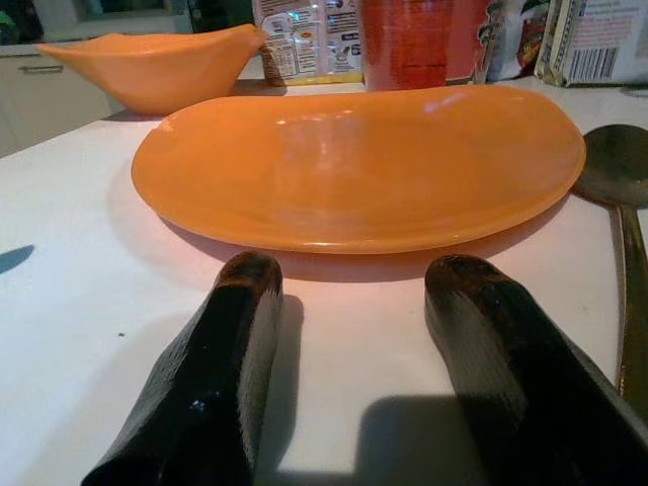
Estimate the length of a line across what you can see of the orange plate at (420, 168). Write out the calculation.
Real size ≈ 18.3 cm
Edges: (135, 183), (583, 161)
Size in pixels = √((583 − 135)² + (183 − 161)²) = 449 px
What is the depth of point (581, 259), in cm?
12.5
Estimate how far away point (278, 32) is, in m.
0.421
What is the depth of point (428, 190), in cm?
17.2
